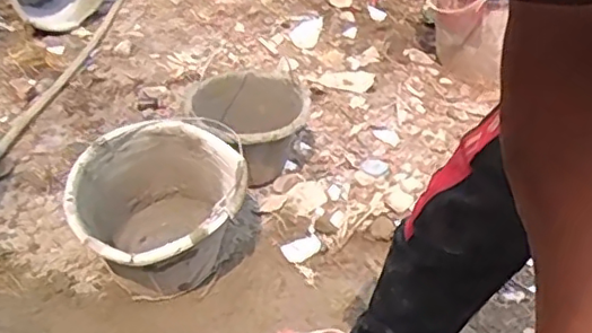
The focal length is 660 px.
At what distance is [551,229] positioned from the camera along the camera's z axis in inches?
15.71

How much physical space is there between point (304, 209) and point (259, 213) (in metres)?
0.093

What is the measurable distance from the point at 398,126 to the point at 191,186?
0.526 m

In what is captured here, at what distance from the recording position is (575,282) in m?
0.396

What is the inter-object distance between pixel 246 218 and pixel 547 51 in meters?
0.947

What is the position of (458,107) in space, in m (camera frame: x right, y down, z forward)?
(0.392, -0.142, 1.582)

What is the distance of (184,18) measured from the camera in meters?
1.771

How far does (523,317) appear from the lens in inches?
45.38

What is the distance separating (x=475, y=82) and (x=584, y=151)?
1.284 metres

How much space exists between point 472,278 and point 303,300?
0.462 meters

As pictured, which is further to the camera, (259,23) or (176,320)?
(259,23)

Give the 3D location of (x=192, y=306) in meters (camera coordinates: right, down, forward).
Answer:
(-0.180, 0.244, 1.147)

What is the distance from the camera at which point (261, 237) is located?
4.144 feet

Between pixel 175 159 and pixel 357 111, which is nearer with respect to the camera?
pixel 175 159

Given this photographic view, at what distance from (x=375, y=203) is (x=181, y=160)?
0.410 metres

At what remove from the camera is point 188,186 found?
1.245 meters

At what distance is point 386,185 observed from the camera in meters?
1.378

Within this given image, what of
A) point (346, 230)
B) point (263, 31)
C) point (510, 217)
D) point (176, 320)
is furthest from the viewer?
point (263, 31)

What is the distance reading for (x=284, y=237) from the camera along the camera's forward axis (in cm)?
126.8

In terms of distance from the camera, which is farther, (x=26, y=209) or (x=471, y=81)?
(x=471, y=81)

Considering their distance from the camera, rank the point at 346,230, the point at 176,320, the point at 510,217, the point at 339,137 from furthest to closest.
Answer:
1. the point at 339,137
2. the point at 346,230
3. the point at 176,320
4. the point at 510,217

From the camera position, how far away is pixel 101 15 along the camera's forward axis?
5.874 feet

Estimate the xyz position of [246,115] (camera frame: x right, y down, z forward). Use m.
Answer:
(-0.100, -0.104, 1.339)
